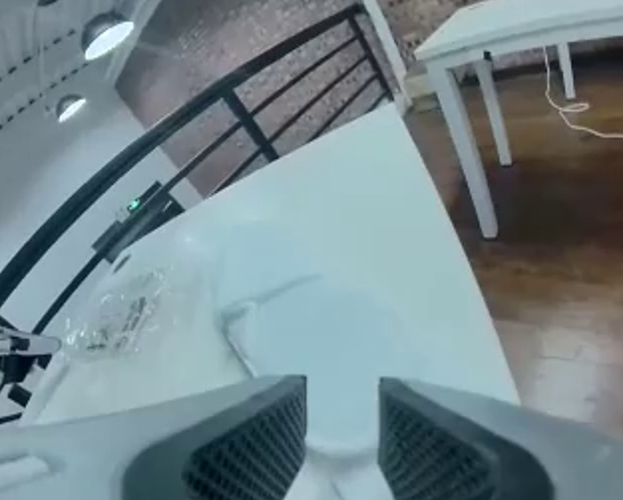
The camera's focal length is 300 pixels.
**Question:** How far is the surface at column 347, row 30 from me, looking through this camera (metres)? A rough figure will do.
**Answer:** 2.2

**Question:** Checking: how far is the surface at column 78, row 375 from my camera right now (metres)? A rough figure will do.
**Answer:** 0.4

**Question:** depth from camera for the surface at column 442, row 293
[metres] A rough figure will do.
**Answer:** 0.2

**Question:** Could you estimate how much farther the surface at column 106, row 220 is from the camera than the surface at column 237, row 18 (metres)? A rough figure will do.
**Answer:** 2.3

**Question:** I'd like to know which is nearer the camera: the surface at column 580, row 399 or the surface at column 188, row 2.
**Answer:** surface at column 580, row 399

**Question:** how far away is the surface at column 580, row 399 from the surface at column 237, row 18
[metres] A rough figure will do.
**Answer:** 3.8

